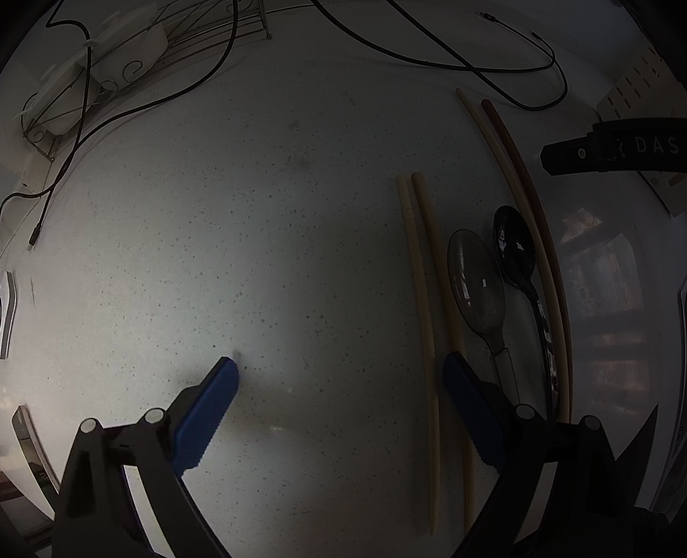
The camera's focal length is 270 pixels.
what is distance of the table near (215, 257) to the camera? The camera is separated from the table near (215, 257) by 12.7cm.
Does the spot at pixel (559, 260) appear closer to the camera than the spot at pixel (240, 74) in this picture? Yep
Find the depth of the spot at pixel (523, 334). The distance from the camera to the spot at pixel (523, 334) comes out to 11.9cm.
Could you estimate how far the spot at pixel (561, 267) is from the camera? Measured from the camera, the spot at pixel (561, 267) is 12.7cm away.
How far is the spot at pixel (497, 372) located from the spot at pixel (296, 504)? A string stretched from the spot at pixel (497, 372) to the spot at pixel (296, 504) would measure 12.0cm.
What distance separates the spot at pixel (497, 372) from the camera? Relative to the camera, the spot at pixel (497, 372) sits at a depth of 10.7cm.
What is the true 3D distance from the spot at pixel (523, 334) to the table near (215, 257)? The distance from the spot at pixel (523, 334) to the table near (215, 257) is 16.7cm.
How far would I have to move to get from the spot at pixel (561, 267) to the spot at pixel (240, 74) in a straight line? The actual distance between the spot at pixel (561, 267) and the spot at pixel (240, 74) is close to 27.4cm.
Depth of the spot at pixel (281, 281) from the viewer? The camera depth at the spot at pixel (281, 281) is 12.4cm.
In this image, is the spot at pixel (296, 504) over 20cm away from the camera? Nope
